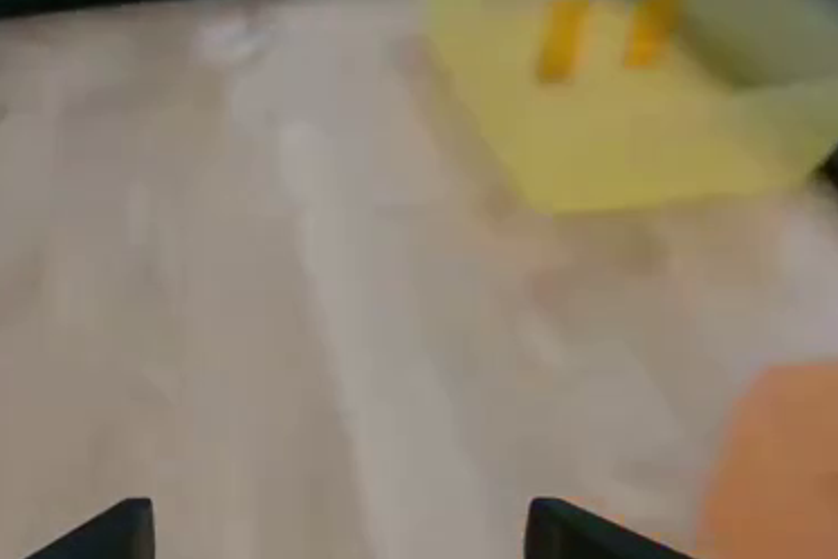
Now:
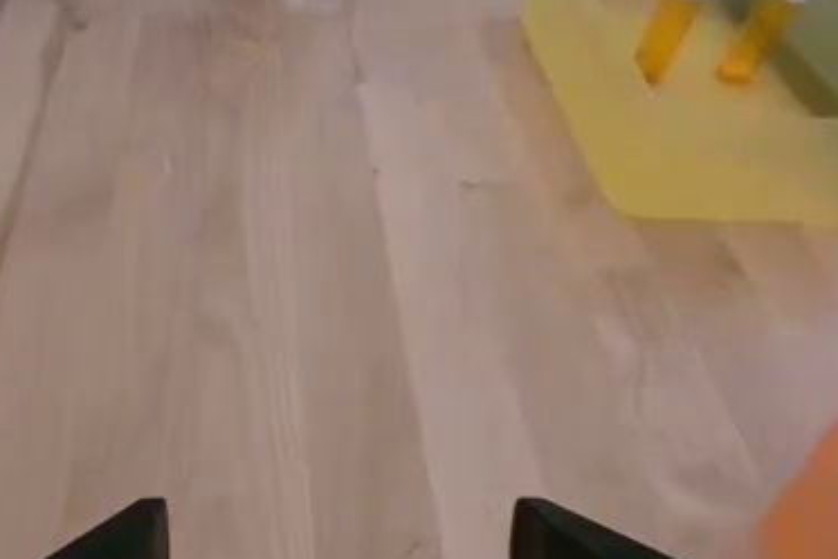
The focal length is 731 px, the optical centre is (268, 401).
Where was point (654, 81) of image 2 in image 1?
[562, 75]
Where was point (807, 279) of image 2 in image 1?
[733, 248]
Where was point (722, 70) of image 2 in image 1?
[625, 54]
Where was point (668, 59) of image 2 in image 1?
[572, 51]
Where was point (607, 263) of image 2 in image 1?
[532, 264]
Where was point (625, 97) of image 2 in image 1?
[524, 101]
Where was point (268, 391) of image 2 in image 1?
[208, 446]
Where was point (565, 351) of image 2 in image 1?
[496, 359]
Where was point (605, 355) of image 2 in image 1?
[536, 358]
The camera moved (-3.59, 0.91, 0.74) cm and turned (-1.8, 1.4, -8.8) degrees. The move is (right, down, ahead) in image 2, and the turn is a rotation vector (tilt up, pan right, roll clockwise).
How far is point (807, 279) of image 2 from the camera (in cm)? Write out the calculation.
In image 1: (733, 248)
Lens distortion: small
With the camera's turn undone = (733, 248) rotated by (1.8, -1.4, 8.8) degrees = (730, 298)
Parallax in x = 730 − 807 = -77 px
Pixels from centre = 730 − 268 = 462 px
Depth = (focal length × move right − pixels from centre × move ahead) / parallax = (731 × (-3.59) − 462 × 0.74) / (-77) = (-2624.29 − 341.88) / (-77) = -2966.17 / (-77) = 38.5 cm
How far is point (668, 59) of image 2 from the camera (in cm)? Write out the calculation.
In image 1: (572, 51)
Lens distortion: small
With the camera's turn undone = (572, 51) rotated by (1.8, -1.4, 8.8) degrees = (607, 76)
Parallax in x = 607 − 668 = -61 px
Pixels from centre = 607 − 268 = 339 px
Depth = (focal length × move right − pixels from centre × move ahead) / parallax = (731 × (-3.59) − 339 × 0.74) / (-61) = (-2624.29 − 250.86) / (-61) = -2875.15 / (-61) = 47.1 cm
